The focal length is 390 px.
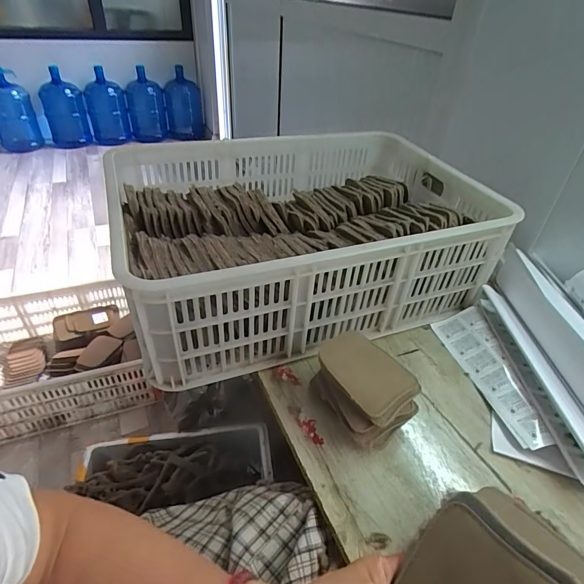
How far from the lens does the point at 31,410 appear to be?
3.420 feet

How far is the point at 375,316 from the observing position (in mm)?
634

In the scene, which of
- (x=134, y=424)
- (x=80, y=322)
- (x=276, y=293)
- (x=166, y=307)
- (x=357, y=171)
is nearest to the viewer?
(x=166, y=307)

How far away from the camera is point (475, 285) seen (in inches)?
27.04

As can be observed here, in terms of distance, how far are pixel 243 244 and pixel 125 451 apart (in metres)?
0.611

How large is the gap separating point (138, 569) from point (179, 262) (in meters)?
0.318

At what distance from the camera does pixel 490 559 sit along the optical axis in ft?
0.827

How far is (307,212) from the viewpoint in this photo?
670mm

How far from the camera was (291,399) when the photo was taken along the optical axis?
560mm

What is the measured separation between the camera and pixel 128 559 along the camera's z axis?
0.286 metres

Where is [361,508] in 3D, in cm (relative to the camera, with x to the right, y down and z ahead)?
(8.0, 24.8, 44.4)

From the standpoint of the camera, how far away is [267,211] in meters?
0.641

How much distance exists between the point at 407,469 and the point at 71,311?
1.327 meters

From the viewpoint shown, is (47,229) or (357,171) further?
(47,229)

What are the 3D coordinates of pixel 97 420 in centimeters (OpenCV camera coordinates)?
(-57.3, 37.8, 114.6)

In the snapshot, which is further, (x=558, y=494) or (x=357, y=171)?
(x=357, y=171)

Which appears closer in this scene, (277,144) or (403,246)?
(403,246)

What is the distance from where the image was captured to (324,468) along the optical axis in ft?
1.574

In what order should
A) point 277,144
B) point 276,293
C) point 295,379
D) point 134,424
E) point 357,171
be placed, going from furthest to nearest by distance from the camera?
1. point 134,424
2. point 357,171
3. point 277,144
4. point 295,379
5. point 276,293

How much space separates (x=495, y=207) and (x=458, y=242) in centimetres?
14.6

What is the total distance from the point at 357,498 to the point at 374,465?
4.8cm

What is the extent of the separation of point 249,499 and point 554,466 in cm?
38.7

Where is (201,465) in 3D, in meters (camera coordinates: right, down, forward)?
(-0.168, 0.324, 0.724)
